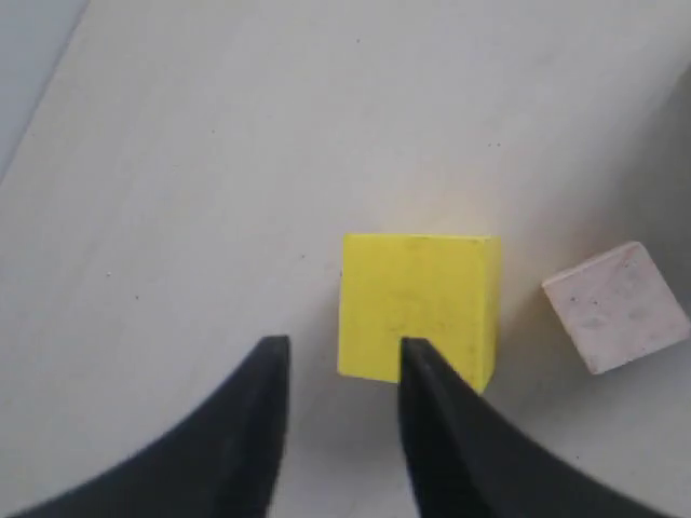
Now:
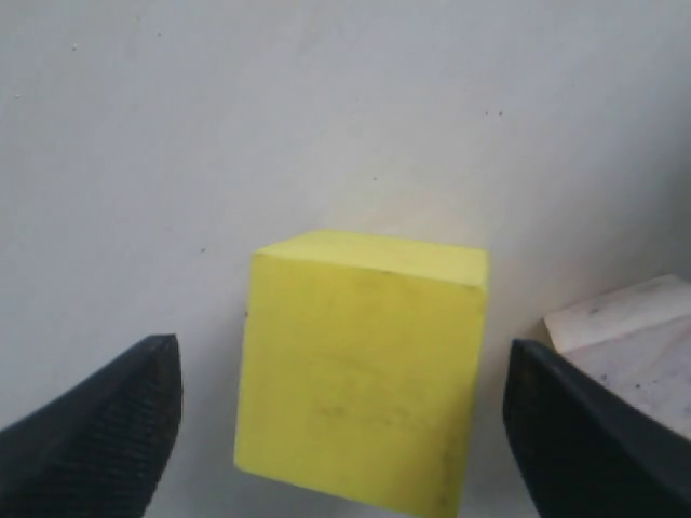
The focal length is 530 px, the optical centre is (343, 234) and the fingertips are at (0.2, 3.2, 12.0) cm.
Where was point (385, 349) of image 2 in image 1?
[427, 285]
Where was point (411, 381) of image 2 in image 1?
[445, 304]
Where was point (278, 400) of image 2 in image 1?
[363, 324]
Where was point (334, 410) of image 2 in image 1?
[398, 328]
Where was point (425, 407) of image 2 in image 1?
[454, 319]
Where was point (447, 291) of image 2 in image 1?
[460, 244]
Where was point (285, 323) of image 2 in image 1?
[365, 274]
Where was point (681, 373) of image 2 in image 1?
[621, 292]
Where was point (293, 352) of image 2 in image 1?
[371, 292]
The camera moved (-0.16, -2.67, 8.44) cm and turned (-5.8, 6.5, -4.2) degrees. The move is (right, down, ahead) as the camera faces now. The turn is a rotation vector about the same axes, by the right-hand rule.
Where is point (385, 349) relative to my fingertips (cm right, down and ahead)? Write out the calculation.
Match in image 1: (427, 285)
Lens distortion: small
With the camera's turn undone = (427, 285) rotated by (5.8, -6.5, 4.2) degrees = (364, 235)
Parallax in y = 235 − 349 = -114 px
Pixels from centre = 235 − 234 = 1 px
Depth = (focal length × move down − pixels from centre × move ahead) / parallax = (530 × (-2.67) − 1 × 8.44) / (-114) = (-1415.1 − 8.44) / (-114) = -1423.54 / (-114) = 12.5 cm
Right of the camera = (x − centre x) × depth / focal length = (385 − 343) × 12.5 / 530 = 1.0 cm
Down from the camera = (y − centre y) × depth / focal length = (349 − 234) × 12.5 / 530 = 2.7 cm
Offset = (right, down, depth) − fingertips = (1.0, 2.7, 12.5) − (0.2, 3.2, 12.0) = (0.8, -0.5, 0.5) cm
Between the fingers? maybe
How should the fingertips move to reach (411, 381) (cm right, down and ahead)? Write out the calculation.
Match in image 1: (445, 304)
Lens distortion: small
With the camera's turn undone = (445, 304) rotated by (5.8, -6.5, 4.2) degrees = (380, 254)
Parallax in y = 254 − 381 = -127 px
Pixels from centre = 254 − 234 = 20 px
Depth = (focal length × move down − pixels from centre × move ahead) / parallax = (530 × (-2.67) − 20 × 8.44) / (-127) = (-1415.1 − 168.8) / (-127) = -1583.9 / (-127) = 12.5 cm
Right of the camera = (x − centre x) × depth / focal length = (411 − 343) × 12.5 / 530 = 1.6 cm
Down from the camera = (y − centre y) × depth / focal length = (381 − 234) × 12.5 / 530 = 3.5 cm
Offset = (right, down, depth) − fingertips = (1.6, 3.5, 12.5) − (0.2, 3.2, 12.0) = (1.4, 0.3, 0.5) cm
Between the fingers? yes
